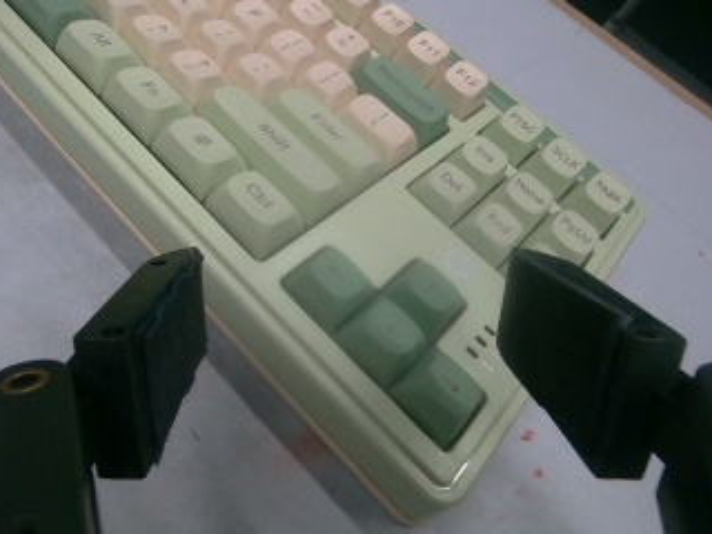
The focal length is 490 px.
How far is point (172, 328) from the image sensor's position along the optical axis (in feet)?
0.25

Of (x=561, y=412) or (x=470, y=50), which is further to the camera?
(x=470, y=50)

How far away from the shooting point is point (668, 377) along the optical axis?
69 millimetres

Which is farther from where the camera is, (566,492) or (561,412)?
(566,492)

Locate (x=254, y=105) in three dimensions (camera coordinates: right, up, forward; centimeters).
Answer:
(-3.1, 4.9, 14.4)

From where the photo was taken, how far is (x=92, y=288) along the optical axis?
0.408 feet

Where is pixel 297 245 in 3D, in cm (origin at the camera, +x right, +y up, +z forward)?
(-1.6, 0.6, 13.1)

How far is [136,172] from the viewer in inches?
4.99

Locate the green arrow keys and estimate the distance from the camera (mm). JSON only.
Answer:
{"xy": [390, 328], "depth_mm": 119}

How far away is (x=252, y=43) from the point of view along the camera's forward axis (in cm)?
16.6

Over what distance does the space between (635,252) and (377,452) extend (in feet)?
0.60

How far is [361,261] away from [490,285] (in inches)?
1.59

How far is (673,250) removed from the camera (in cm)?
25.0

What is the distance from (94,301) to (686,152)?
0.35 m

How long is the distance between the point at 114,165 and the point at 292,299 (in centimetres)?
6.1

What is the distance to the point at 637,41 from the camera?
142.3 centimetres

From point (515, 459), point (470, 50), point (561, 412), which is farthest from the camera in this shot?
point (470, 50)

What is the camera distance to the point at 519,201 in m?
0.16
